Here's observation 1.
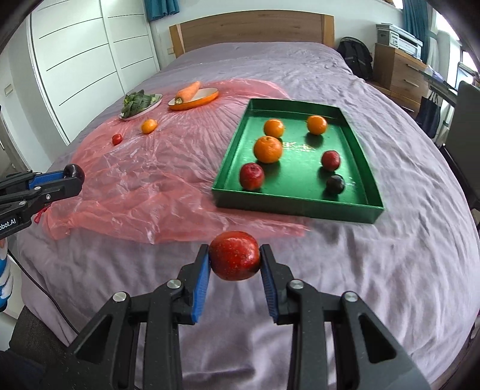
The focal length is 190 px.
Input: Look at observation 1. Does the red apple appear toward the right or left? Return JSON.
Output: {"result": "right"}
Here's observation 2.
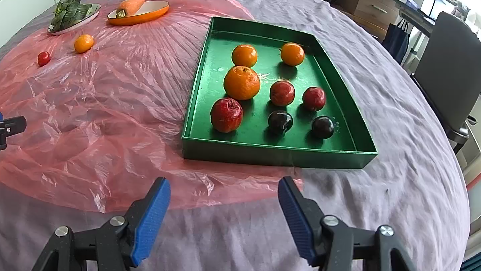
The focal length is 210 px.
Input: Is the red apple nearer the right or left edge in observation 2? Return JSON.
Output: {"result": "right"}
